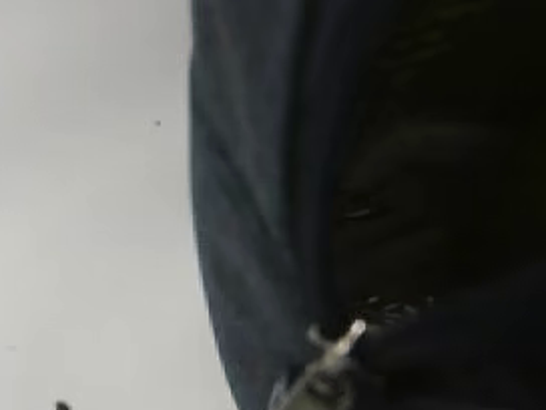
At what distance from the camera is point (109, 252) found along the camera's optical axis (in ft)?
0.64

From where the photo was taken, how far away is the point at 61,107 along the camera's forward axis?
0.22 m

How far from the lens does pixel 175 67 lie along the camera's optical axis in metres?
0.23

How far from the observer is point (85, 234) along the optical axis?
0.20m

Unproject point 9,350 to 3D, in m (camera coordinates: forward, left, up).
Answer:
(0.181, 0.050, -0.027)

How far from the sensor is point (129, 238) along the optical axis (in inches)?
7.80

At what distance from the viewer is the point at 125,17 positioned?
0.786 ft

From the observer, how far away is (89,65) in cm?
22.9

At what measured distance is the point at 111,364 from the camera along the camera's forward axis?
0.18 metres

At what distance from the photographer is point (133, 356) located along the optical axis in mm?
181
